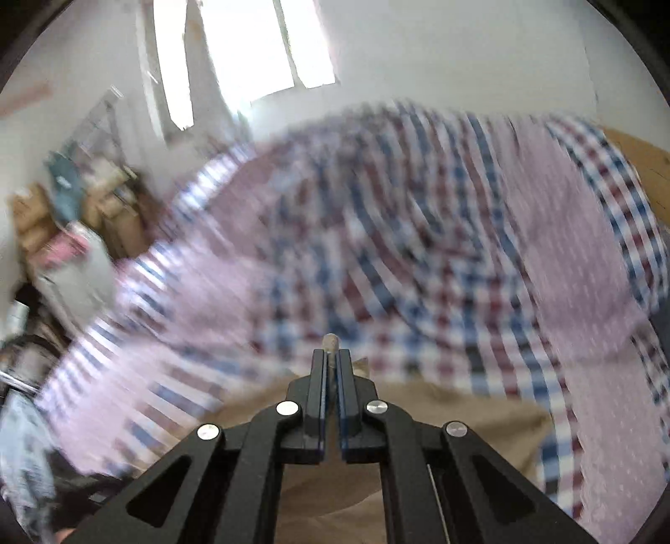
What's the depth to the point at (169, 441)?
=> Around 28.8 centimeters.
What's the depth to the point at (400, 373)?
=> Around 33.5 centimeters.
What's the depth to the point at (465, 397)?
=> Around 27.3 centimeters.
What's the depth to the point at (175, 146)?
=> Around 99.9 centimeters.
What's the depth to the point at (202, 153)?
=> Around 84.9 centimeters.
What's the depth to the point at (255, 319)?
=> Around 45.8 centimeters.
